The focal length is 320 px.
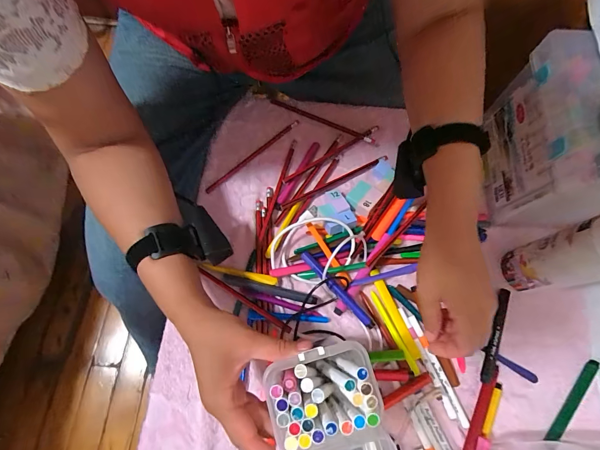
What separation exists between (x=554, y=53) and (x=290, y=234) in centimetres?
37.7

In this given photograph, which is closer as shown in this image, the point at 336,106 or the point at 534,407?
the point at 534,407

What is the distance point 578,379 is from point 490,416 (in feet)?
0.437

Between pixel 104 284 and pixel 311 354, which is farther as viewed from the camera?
pixel 104 284

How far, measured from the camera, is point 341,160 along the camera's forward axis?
498 mm

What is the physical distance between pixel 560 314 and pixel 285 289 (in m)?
0.387

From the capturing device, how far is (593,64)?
0.351 meters

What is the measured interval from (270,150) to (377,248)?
223mm

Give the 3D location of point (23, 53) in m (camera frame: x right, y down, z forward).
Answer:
(-0.207, -0.128, 0.238)

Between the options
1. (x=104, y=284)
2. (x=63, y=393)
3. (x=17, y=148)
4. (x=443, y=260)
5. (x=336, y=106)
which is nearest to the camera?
(x=443, y=260)

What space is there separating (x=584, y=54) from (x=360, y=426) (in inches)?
17.79

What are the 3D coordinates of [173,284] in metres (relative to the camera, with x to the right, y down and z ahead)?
(-0.125, 0.059, 0.317)

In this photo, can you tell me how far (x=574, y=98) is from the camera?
346 mm

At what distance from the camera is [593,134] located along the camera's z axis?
33.0cm

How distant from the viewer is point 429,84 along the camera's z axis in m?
0.364

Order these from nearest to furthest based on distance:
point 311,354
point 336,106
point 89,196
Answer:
point 311,354
point 89,196
point 336,106

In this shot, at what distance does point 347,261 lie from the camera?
17.27 inches

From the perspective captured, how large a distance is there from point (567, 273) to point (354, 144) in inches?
12.41

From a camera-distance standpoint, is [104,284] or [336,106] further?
[336,106]

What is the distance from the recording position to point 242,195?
47.5 cm

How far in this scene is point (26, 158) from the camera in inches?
28.93

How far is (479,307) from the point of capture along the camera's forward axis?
11.76 inches

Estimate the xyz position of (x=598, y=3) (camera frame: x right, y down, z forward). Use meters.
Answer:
(0.344, -0.255, 0.368)
